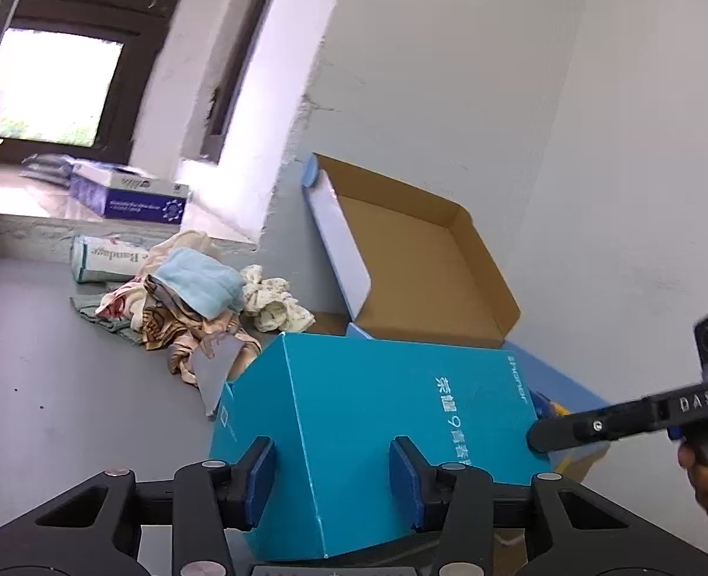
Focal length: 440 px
Tell me the distance from the viewpoint to the spot at pixel (x=174, y=19).

45.1 inches.

Could you estimate how far the spot at pixel (x=194, y=173) is from the camera?

38.6 inches.

how about the spot at pixel (x=337, y=159), is it farther than 10 inches from the camera

Yes.

The spot at pixel (x=80, y=312) or the spot at pixel (x=258, y=132): which one is nearer the camera?

The spot at pixel (x=80, y=312).

Give me the range from the camera to the spot at pixel (x=466, y=151).

30.7 inches.

